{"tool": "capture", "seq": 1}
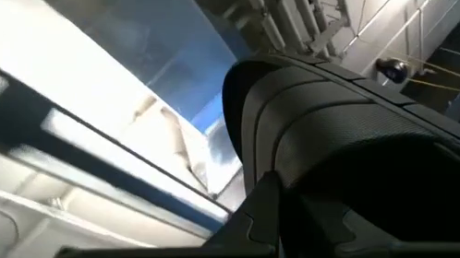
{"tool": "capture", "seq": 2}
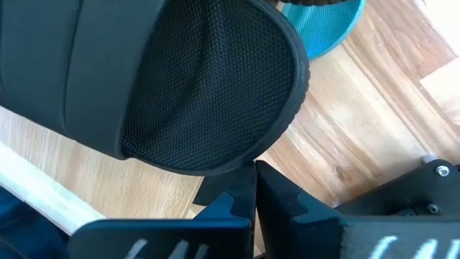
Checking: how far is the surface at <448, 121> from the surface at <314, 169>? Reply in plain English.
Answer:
That's roughly 132 mm.
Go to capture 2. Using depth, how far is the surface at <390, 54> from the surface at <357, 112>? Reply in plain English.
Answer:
Around 61 mm.
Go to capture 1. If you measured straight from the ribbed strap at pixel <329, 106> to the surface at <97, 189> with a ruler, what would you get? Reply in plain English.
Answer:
Just about 1166 mm.
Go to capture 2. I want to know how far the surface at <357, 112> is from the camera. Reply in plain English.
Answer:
The camera is 240 mm from the surface at <357, 112>.
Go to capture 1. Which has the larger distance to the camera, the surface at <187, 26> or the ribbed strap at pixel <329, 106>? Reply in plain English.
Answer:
the surface at <187, 26>
